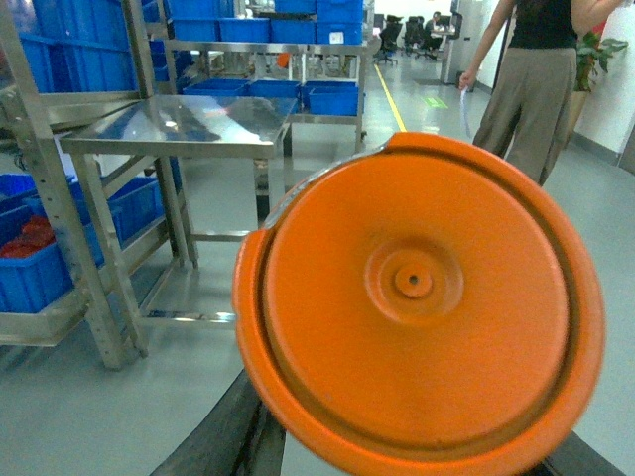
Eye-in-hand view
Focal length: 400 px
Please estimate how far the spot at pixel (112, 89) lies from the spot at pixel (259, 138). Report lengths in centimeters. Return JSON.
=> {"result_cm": 71.1}
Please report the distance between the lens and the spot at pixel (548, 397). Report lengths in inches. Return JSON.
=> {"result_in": 2.5}
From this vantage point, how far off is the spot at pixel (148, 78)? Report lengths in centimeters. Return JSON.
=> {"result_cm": 143.8}
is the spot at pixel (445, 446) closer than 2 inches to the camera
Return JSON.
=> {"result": false}
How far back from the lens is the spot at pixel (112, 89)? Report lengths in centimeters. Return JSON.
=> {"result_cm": 136.5}
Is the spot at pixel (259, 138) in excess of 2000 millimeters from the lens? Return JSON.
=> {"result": false}
